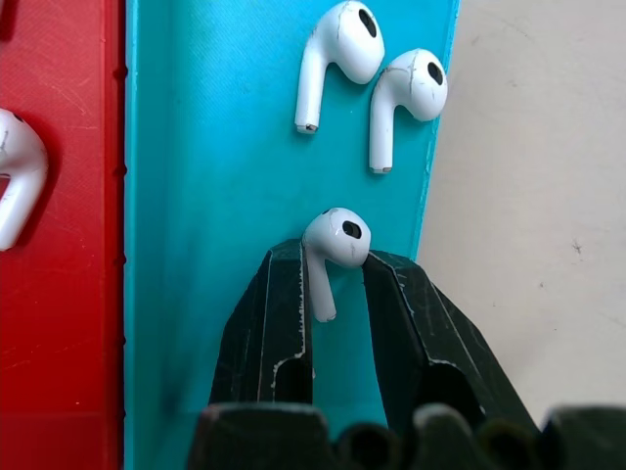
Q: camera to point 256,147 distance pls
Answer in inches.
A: 3.7
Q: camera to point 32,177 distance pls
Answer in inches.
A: 2.9
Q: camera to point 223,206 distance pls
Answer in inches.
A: 3.7
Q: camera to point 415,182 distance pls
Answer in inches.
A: 4.3
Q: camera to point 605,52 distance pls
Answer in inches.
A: 4.9
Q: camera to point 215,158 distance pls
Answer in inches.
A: 3.7
